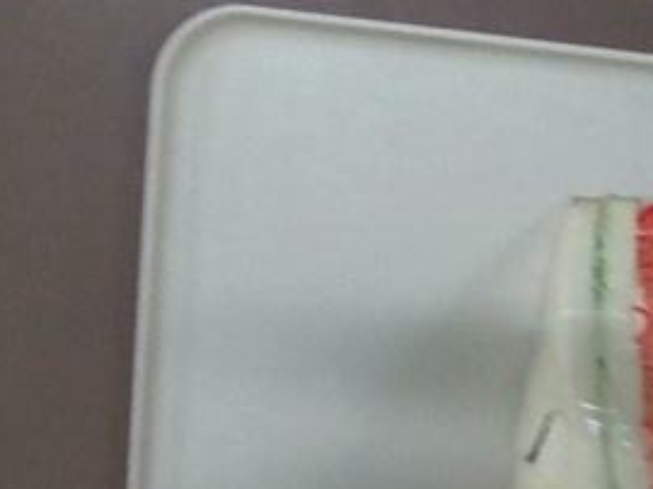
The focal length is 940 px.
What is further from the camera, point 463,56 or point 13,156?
point 13,156

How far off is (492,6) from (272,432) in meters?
0.191

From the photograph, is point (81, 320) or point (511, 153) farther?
point (81, 320)

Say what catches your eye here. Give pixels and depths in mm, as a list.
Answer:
- tray [320, 284]: 381 mm

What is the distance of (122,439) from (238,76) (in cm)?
15.9

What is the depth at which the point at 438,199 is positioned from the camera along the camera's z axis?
1.218 ft

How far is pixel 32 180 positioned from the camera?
397 millimetres

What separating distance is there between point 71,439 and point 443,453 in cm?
15.9

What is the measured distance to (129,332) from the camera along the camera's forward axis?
1.303 ft

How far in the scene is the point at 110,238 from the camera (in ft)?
1.294

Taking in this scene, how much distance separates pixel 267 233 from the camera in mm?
382

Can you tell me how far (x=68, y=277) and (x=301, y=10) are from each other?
0.143m

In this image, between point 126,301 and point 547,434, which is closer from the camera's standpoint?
point 547,434

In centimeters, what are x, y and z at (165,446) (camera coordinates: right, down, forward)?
(-6.7, 8.5, 39.6)

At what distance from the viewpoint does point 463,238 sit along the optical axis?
0.371 metres

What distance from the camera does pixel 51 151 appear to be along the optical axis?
394 mm

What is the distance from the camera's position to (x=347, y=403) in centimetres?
38.4

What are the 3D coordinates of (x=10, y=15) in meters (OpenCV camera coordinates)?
(-0.122, -0.088, 0.391)
